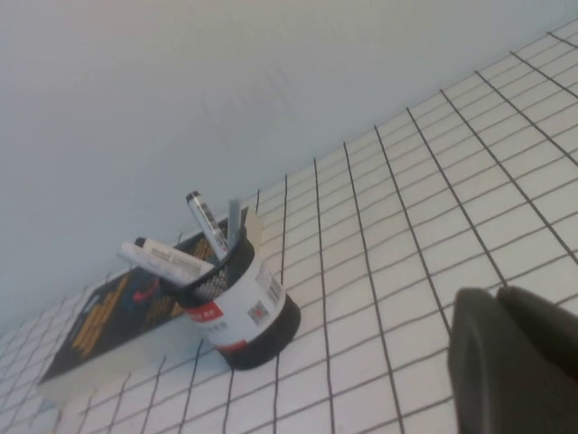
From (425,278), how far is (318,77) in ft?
1.255

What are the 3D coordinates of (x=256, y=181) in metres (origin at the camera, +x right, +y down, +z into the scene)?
(-0.039, -0.063, 0.821)

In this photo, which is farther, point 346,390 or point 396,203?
point 396,203

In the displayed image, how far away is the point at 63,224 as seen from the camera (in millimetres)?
880

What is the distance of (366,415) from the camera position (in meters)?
0.368

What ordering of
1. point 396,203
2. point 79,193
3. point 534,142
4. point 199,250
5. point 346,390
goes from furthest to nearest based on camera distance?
point 79,193 → point 199,250 → point 396,203 → point 534,142 → point 346,390

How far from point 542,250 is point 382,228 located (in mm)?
169

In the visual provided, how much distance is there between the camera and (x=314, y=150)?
78.9cm

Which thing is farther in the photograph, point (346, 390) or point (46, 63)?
point (46, 63)

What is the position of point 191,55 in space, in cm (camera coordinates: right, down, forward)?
(-12.0, -22.2, 72.6)

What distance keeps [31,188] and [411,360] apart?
687mm

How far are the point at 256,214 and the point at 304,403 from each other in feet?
1.085

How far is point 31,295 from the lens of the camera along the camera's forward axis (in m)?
0.963

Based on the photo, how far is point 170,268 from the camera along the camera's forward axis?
0.471 m

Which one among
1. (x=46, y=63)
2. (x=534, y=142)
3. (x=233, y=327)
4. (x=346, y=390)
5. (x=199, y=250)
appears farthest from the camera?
(x=46, y=63)

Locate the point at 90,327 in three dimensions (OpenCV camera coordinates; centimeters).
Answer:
(-23.4, 12.8, 67.2)

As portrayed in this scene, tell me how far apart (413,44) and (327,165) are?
0.615ft

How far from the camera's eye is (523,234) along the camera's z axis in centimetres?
41.9

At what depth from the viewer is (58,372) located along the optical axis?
2.044 ft

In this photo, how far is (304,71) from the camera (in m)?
0.729

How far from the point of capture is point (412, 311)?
0.421 m

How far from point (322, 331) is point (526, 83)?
370mm
